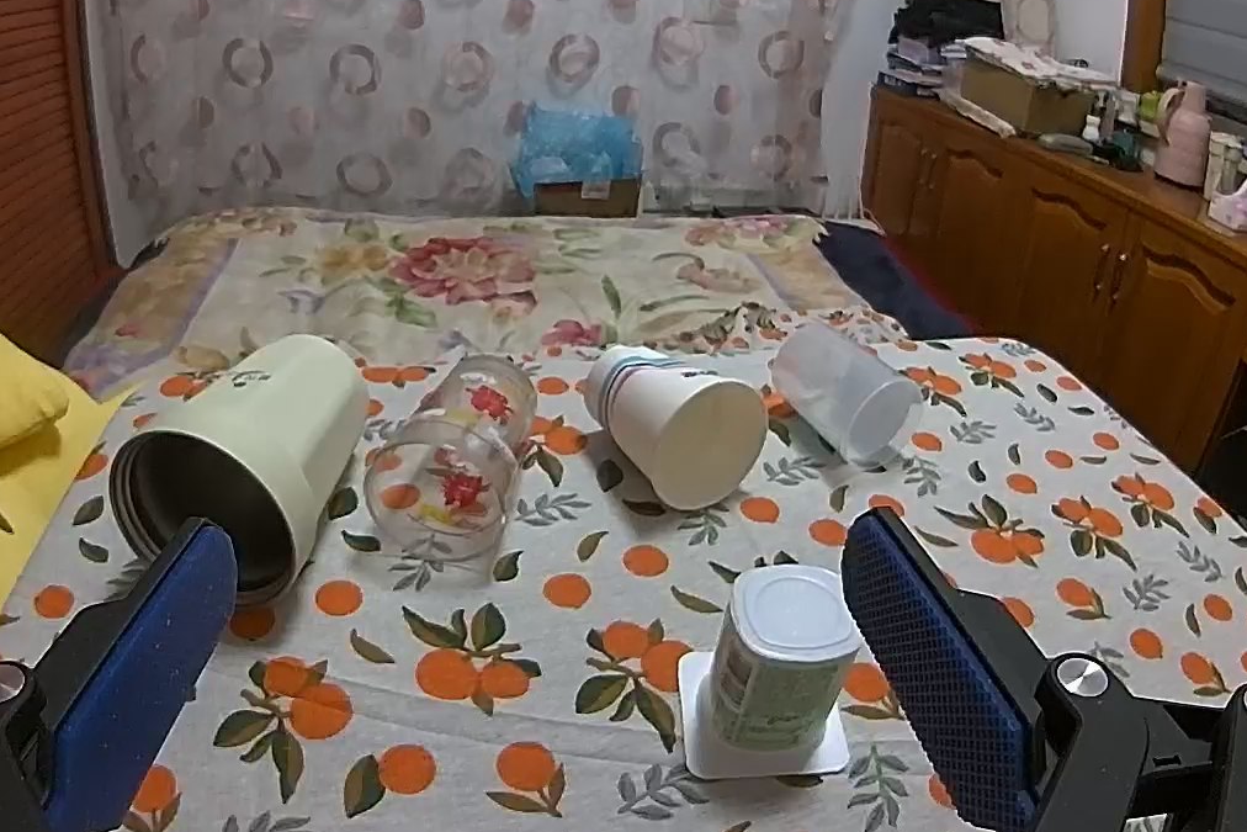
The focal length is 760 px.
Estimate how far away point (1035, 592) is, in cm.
29.8
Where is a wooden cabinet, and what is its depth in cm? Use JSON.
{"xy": [1158, 271], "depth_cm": 114.9}
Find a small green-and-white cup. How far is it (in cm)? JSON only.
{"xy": [776, 672], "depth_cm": 21.4}
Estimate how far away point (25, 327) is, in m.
0.98
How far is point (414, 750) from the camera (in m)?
0.24
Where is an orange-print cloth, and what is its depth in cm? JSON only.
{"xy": [493, 826], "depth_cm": 21.3}
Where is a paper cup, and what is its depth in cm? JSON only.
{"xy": [682, 428], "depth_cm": 35.0}
